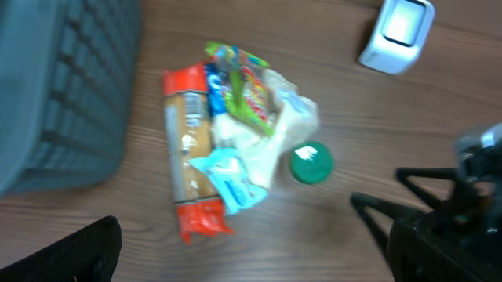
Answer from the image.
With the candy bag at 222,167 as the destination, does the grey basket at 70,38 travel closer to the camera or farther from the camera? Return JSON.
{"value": "farther"}

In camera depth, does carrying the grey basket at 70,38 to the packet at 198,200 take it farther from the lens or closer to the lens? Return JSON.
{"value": "farther"}

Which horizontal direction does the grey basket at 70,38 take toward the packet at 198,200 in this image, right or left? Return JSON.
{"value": "right"}

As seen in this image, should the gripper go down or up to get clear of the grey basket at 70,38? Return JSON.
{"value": "down"}

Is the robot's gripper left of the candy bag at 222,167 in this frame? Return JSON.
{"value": false}

